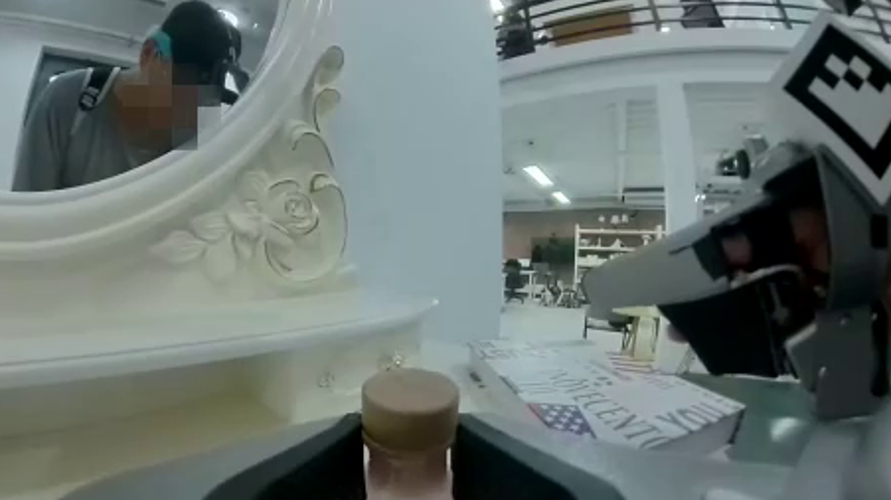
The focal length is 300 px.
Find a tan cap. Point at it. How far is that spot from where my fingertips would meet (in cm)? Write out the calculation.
Where the fingertips would meet: at (428, 408), depth: about 11.0 cm
Tan cap: at (409, 404), depth: about 9.6 cm
Forward = object depth - fingertip depth = 9.6 - 11.0 = -1.4 cm
Right of the fingertips: about -0.7 cm
Down from the fingertips: about -0.8 cm
Total distance = sqrt(forward^2 + right^2 + down^2) = sqrt((-1.4)^2 + (-0.7)^2 + (-0.8)^2) = 1.8 cm
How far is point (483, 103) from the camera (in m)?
0.82
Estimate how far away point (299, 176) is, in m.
0.33
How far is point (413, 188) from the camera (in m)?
0.53
